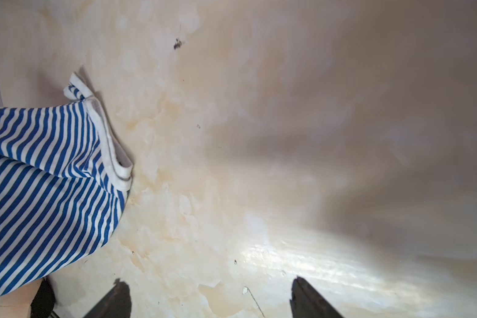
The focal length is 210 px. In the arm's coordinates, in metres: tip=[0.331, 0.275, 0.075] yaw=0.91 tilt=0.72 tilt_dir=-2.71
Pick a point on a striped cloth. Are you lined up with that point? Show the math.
Striped cloth: at (27, 172)
Spot straight below the gripper: (260, 241)
Offset right in the image ≈ -0.268 m
Offset up in the image ≈ 0.027 m
Image right, in the arm's axes = (cos(yaw), sin(yaw)) = (cos(0.91), sin(0.91)) = (0.614, 0.790)
Image up, in the arm's axes = (-sin(yaw), cos(yaw)) = (-0.790, 0.614)
Move = offset right * image right + offset up * image up = -0.268 * (0.614, 0.790) + 0.027 * (-0.790, 0.614) = (-0.186, -0.195) m
New position = tip + move = (0.331, 0.275) + (-0.186, -0.195) = (0.145, 0.080) m
Distance to move = sqrt((-0.186)^2 + (-0.195)^2) = 0.269 m
Lined up (within 0.02 m)? 0.269 >= 0.02, so no
